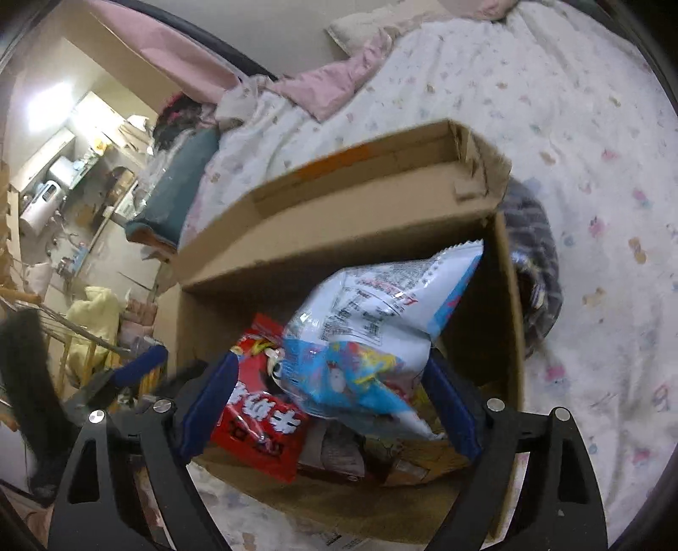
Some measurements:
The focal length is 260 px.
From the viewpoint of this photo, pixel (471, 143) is 15 cm away.
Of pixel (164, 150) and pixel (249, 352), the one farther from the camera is pixel (164, 150).
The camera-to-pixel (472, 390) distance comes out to 8 cm.
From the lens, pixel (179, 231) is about 48 cm away.
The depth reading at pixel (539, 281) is 14 cm.
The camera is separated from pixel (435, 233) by 13 cm.
